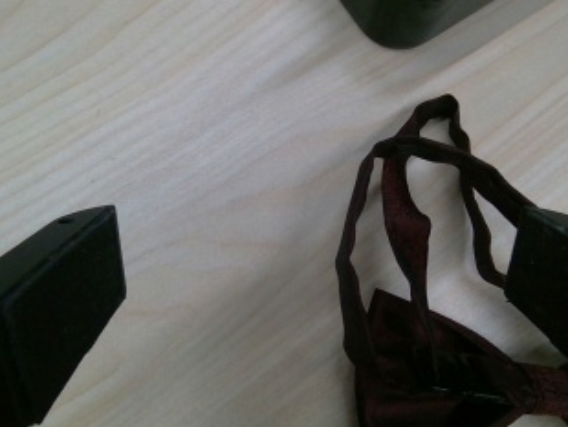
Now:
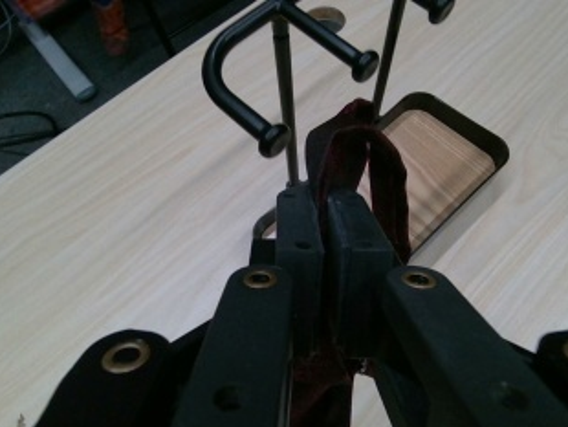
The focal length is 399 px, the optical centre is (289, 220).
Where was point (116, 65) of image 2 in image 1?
out of view
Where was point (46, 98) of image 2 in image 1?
out of view
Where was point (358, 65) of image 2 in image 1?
moved
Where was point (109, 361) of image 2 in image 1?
on the gripper
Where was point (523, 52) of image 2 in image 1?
out of view
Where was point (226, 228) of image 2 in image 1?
out of view
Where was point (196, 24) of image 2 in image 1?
out of view
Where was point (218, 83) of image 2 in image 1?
moved
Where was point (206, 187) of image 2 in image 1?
out of view
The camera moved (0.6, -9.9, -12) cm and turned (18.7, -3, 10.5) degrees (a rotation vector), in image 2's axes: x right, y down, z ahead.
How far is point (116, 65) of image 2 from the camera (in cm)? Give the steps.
In image 1: out of view, so can't triangulate
Depth: about 138.1 cm
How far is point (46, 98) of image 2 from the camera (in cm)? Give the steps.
In image 1: out of view, so can't triangulate
Depth: about 134.9 cm
